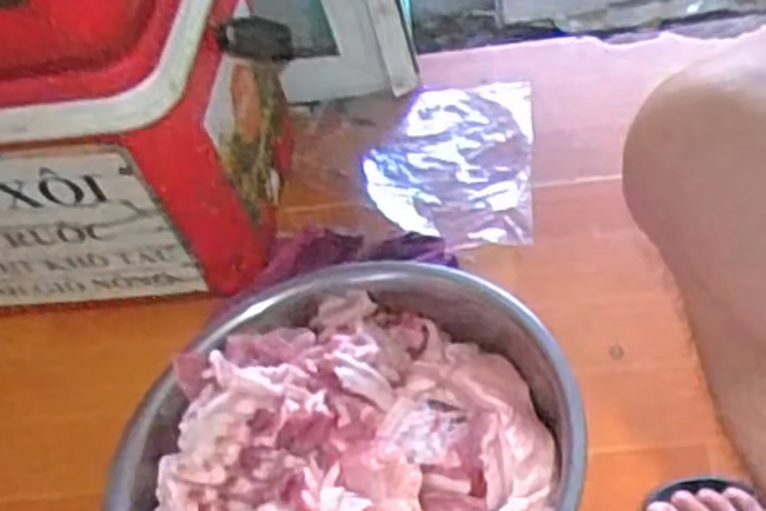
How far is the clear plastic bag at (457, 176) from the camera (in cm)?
108.4
